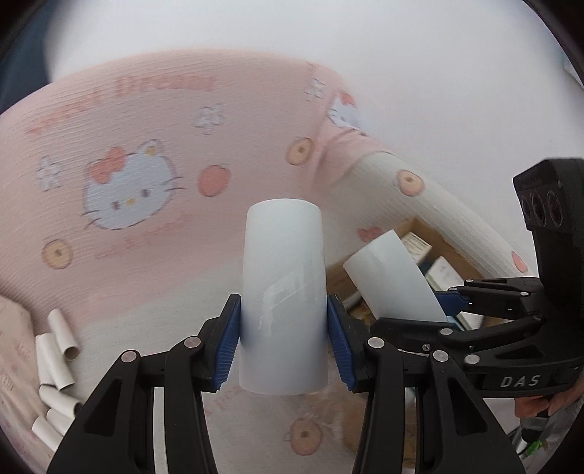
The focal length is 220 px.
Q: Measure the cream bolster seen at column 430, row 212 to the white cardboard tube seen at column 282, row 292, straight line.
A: roughly 37.7 cm
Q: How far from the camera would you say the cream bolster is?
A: roughly 35.8 cm
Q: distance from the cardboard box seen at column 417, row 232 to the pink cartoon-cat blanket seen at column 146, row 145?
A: roughly 51.2 cm
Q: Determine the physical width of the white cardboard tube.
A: roughly 4.4 cm
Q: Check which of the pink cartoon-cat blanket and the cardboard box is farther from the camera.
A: the cardboard box
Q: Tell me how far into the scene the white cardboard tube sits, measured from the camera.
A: roughly 10.5 cm
